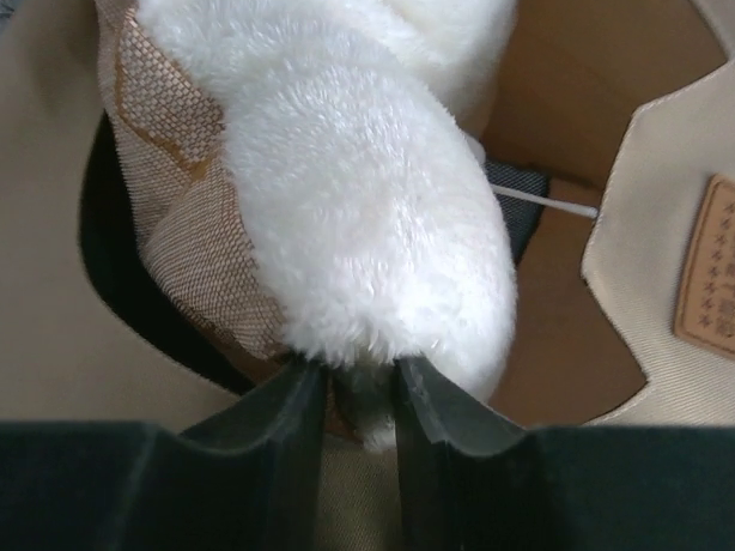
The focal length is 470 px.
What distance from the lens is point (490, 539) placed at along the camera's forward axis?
0.048 m

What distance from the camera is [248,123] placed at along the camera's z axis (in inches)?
4.88

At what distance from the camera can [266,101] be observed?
0.414 feet

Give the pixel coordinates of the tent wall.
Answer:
(663, 229)

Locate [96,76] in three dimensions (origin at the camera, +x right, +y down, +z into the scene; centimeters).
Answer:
(-9.0, -6.6, 15.5)

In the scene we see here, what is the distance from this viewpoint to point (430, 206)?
0.124 m

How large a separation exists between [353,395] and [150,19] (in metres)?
0.115

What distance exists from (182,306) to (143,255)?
0.026 metres

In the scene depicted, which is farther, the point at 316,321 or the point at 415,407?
the point at 316,321

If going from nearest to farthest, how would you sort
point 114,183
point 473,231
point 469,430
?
point 469,430, point 473,231, point 114,183

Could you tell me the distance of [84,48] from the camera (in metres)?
0.157

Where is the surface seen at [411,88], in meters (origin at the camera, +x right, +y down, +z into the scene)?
(0.013, -0.055, 0.139)

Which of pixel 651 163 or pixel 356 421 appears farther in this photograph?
pixel 651 163

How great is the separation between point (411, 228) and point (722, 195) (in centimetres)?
12.8

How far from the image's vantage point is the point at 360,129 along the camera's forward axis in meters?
0.125

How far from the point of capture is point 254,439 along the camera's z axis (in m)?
0.068

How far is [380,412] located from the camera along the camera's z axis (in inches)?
4.72

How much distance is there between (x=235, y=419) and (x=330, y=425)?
0.050 m
